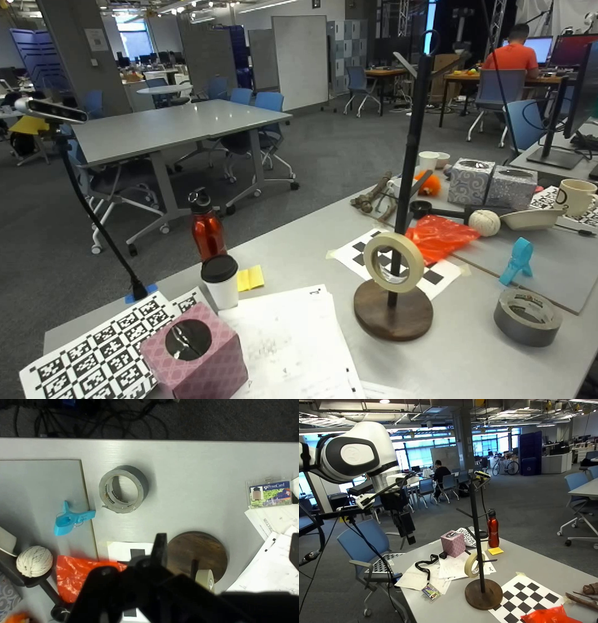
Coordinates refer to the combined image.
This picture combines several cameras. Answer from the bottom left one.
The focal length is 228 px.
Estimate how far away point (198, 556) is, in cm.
59.0
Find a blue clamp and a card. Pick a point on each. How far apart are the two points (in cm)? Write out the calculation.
Blue clamp: at (67, 521), depth ≈ 52.9 cm
Card: at (270, 494), depth ≈ 51.9 cm
Gap in the image plane ≈ 47.0 cm
Depth gap = 52.9 − 51.9 = 1.0 cm
Total distance = √(gap in the image plane² + depth gap²) = √(47.0² + 1.0²) = 47.0 cm
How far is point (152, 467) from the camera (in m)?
0.537
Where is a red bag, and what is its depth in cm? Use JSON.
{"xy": [73, 576], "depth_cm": 63.6}
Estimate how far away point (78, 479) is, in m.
0.566
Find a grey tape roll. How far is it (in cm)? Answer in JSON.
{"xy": [141, 483], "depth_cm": 51.3}
